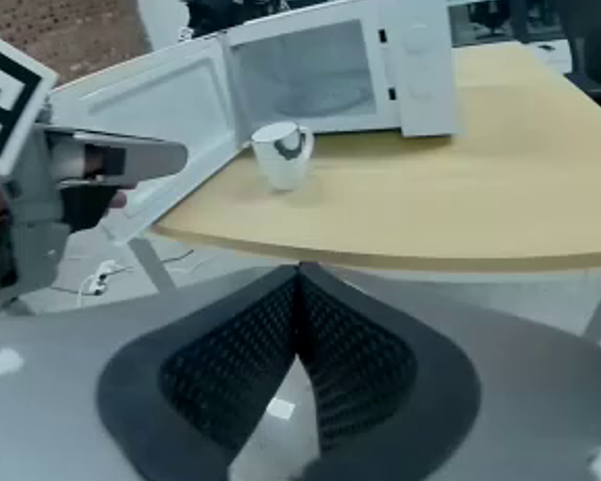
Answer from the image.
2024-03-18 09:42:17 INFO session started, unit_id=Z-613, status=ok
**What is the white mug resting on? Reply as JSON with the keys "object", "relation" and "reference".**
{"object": "white mug", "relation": "on", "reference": "table"}

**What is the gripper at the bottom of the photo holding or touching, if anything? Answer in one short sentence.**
The gripper isn't holding anything.

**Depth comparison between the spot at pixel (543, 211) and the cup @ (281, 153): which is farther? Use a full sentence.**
Comparing the spot at pixel (543, 211) with the cup @ (281, 153), the object at greater depth is the cup @ (281, 153).

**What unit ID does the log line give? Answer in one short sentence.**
The unit ID in the log line is Z-613.

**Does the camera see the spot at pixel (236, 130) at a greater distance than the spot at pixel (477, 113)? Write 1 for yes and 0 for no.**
1

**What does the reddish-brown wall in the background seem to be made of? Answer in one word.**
Brick

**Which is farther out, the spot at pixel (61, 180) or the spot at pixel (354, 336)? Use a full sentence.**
As for the spot at pixel (61, 180) and the spot at pixel (354, 336), the farther away is the spot at pixel (61, 180).

